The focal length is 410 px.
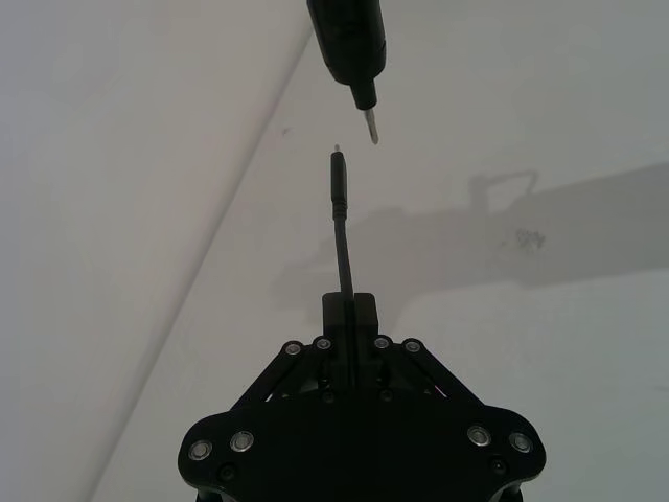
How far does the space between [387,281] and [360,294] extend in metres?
0.148

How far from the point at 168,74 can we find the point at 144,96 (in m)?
0.044

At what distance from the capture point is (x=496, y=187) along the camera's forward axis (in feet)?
1.023

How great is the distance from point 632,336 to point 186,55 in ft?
1.624

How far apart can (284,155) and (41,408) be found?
0.331 meters

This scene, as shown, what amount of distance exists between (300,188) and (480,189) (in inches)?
7.18

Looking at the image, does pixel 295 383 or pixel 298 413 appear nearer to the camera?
pixel 298 413

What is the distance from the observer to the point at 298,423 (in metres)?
0.104

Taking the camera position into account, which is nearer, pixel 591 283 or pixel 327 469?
pixel 327 469

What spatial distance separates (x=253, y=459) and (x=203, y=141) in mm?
455

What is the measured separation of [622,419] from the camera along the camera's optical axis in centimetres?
20.7

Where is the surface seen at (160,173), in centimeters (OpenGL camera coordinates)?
(-18.5, 8.5, -43.8)

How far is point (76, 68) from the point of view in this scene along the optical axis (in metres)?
0.369

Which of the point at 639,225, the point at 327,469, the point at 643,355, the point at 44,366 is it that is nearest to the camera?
the point at 327,469

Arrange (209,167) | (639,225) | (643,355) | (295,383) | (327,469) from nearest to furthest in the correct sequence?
(327,469)
(295,383)
(643,355)
(639,225)
(209,167)

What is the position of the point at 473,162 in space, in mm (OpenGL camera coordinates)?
(113, 73, -333)

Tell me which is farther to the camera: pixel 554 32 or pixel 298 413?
pixel 554 32

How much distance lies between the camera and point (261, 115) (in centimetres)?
57.1

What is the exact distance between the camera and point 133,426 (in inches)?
14.96

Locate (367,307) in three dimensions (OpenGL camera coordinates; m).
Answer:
(0.013, -0.021, -0.157)

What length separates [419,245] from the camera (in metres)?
0.311

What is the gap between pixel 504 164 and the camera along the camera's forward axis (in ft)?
1.050

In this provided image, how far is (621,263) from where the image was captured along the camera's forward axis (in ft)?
0.812
